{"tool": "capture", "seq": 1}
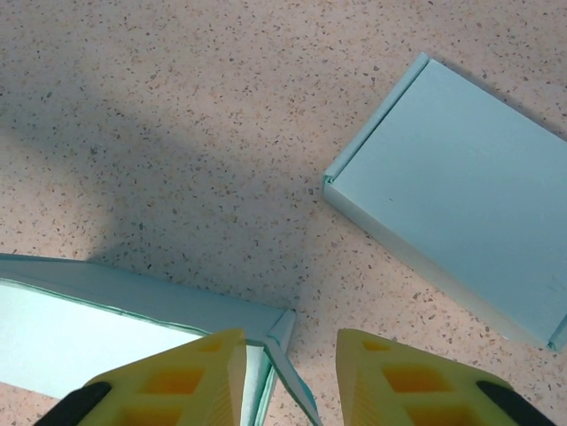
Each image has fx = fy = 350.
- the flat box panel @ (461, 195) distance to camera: 8 inches
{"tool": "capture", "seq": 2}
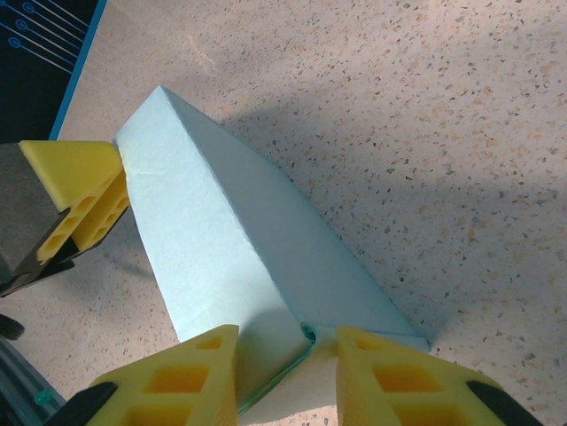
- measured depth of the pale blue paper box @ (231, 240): 4 inches
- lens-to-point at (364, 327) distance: 4 inches
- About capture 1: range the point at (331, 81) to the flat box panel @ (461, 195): 5 inches
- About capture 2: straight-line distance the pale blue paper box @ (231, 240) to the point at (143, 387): 2 inches
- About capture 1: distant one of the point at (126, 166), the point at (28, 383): the point at (126, 166)
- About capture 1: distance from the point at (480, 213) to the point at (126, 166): 9 inches
